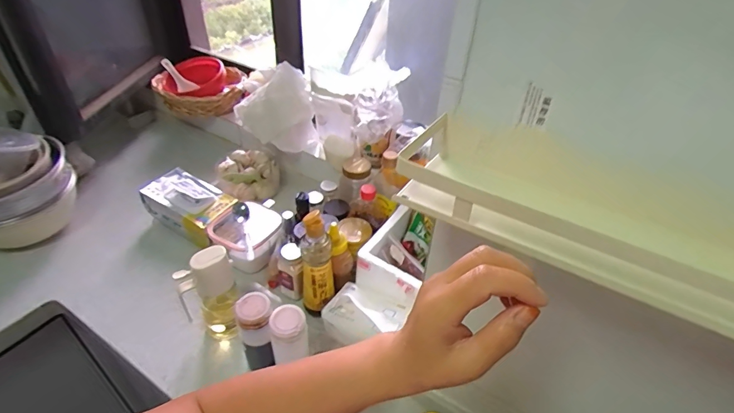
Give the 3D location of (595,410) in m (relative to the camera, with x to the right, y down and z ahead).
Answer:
(0.326, 0.292, 0.583)

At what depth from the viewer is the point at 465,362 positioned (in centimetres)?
26.2

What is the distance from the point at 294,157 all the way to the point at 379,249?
0.45 m

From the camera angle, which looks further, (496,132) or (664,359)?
(664,359)

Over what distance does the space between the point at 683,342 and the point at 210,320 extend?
761 mm

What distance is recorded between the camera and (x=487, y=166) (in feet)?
1.30

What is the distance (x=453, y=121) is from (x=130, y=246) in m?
0.87

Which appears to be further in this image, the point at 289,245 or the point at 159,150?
the point at 159,150

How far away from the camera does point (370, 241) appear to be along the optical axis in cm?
77.3

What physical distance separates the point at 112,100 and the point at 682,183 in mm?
1283

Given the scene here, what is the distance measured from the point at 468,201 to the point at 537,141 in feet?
0.35

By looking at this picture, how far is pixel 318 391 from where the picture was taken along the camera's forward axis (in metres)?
0.32

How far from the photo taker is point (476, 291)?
9.60 inches

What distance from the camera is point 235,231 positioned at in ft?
2.98

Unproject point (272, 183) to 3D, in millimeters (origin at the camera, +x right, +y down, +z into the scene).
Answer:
(-260, -62, 1126)

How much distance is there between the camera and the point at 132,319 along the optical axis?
0.84m

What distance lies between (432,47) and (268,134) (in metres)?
0.47

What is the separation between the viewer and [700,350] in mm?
509

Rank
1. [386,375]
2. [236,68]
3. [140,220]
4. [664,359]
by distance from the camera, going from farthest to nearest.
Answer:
[236,68] → [140,220] → [664,359] → [386,375]

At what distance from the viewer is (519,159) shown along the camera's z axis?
0.38 meters

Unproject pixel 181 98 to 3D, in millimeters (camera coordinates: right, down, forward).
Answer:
(-519, -302, 1139)

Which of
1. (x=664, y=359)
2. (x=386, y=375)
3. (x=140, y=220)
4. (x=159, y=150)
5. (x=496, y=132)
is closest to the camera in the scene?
(x=386, y=375)

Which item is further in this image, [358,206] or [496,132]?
[358,206]
